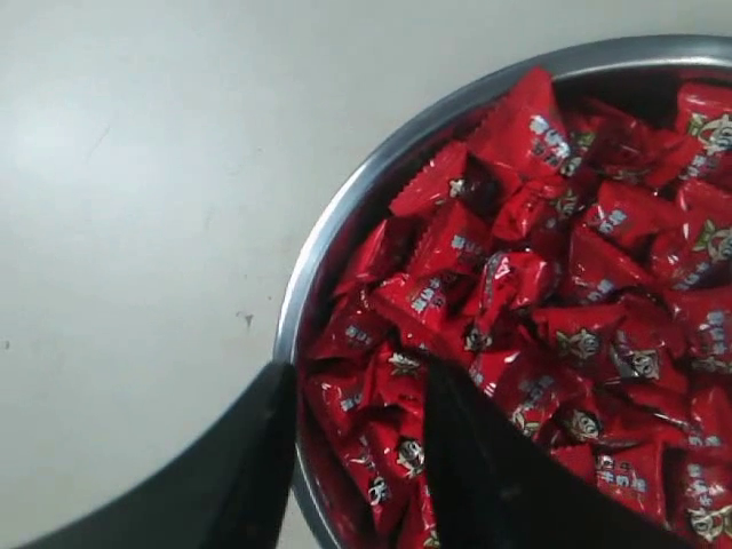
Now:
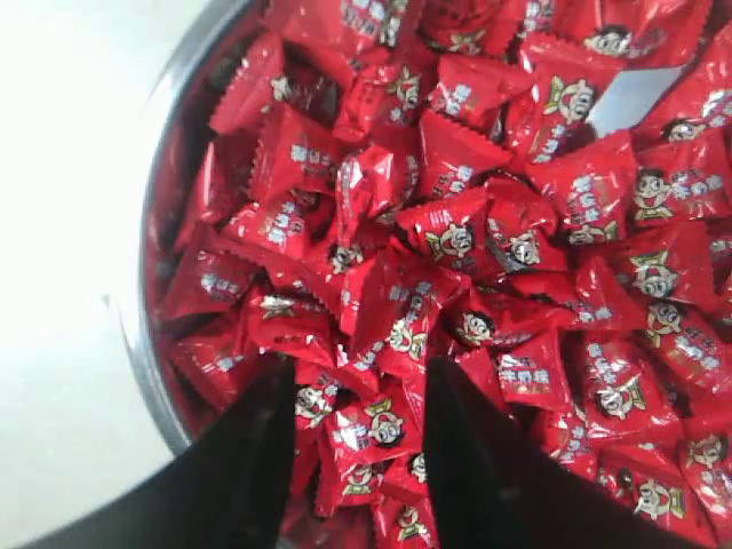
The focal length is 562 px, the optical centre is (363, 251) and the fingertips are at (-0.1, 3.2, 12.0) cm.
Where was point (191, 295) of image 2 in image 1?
[334, 341]
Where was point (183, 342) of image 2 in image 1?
[315, 377]
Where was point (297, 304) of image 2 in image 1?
[421, 367]
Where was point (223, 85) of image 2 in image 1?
[409, 177]
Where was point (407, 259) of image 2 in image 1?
[535, 351]
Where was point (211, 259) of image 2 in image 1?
[358, 313]
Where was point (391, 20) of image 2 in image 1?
[574, 157]
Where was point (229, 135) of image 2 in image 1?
[403, 217]
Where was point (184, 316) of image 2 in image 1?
[325, 358]
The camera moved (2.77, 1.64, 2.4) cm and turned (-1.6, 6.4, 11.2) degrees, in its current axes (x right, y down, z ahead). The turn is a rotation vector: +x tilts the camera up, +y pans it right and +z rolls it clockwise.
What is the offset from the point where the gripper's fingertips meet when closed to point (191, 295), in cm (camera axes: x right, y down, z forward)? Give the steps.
In image 1: (334, 341)
Lens distortion: small
With the camera's turn undone = (334, 341) rotated by (1.6, -6.4, -11.2) degrees = (288, 336)
Shift in x = 288 - 191 = 97 px
Pixels from centre = 288 - 363 = -75 px
Depth = (focal length · move right - pixels from centre · move ahead) / shift = (562 · 2.77 - (-75) · 2.4) / 97 = (1556.74 - (-180)) / 97 = 1736.74 / 97 = 17.9 cm
Right of the camera = (x - centre x) · depth / focal length = (191 - 363) · 17.9 / 562 = -5.5 cm
Down from the camera = (y - centre y) · depth / focal length = (295 - 251) · 17.9 / 562 = 1.4 cm
Offset = (right, down, depth) - fingertips = (-5.5, 1.4, 17.9) - (-0.1, 3.2, 12.0) = (-5.4, -1.8, 5.9) cm
Is that point where the fingertips would close? no
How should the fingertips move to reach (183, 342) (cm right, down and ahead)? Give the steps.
In image 1: (315, 377)
Lens distortion: small
With the camera's turn undone = (315, 377) rotated by (1.6, -6.4, -11.2) degrees = (276, 375)
Shift in x = 276 - 183 = 93 px
Pixels from centre = 276 - 363 = -87 px
Depth = (focal length · move right - pixels from centre · move ahead) / shift = (562 · 2.77 - (-87) · 2.4) / 93 = (1556.74 - (-208.8)) / 93 = 1765.54 / 93 = 19.0 cm
Right of the camera = (x - centre x) · depth / focal length = (183 - 363) · 19.0 / 562 = -6.1 cm
Down from the camera = (y - centre y) · depth / focal length = (342 - 251) · 19.0 / 562 = 3.1 cm
Offset = (right, down, depth) - fingertips = (-6.1, 3.1, 19.0) - (-0.1, 3.2, 12.0) = (-6.0, -0.1, 7.0) cm
Is that point where the fingertips would close? no
